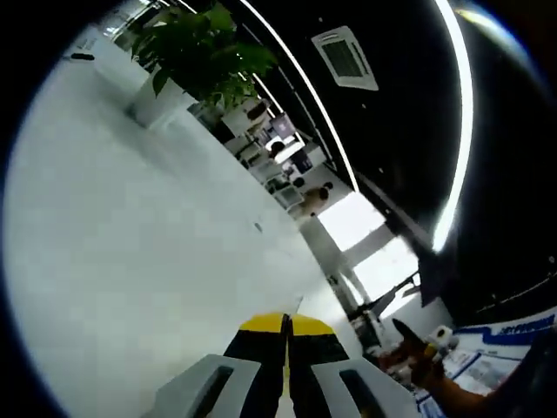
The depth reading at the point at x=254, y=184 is 38.8 inches.
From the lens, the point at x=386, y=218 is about 189.0 inches away.
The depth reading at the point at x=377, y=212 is 197.8 inches.
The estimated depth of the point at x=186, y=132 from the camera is 19.8 inches.
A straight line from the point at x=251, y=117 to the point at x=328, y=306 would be 97.1 inches long.
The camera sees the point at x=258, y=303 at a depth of 12.7 inches.
